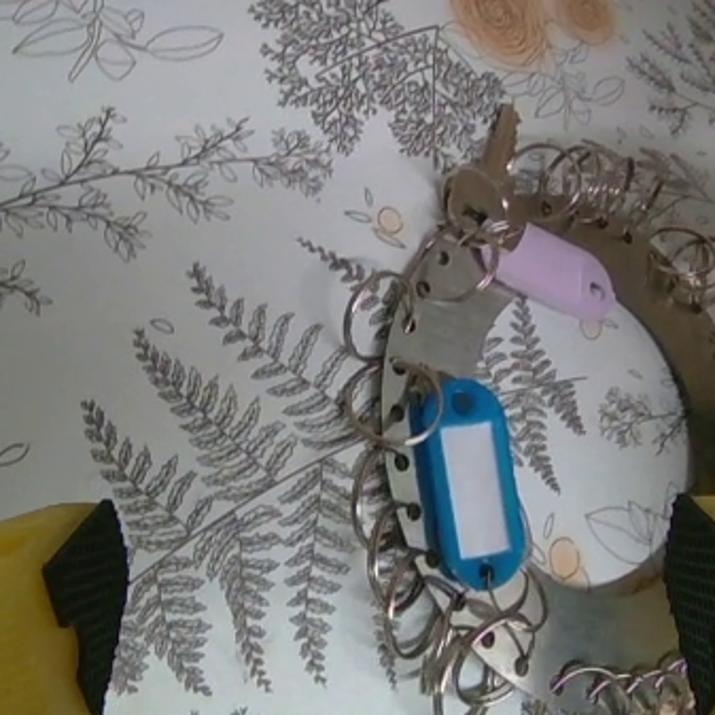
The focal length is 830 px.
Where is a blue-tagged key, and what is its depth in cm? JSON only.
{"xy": [474, 518], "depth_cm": 19.2}
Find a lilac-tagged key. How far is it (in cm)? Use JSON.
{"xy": [550, 270], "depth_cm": 23.9}
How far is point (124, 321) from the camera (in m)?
0.17
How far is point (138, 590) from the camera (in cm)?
16.0
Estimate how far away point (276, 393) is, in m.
0.19
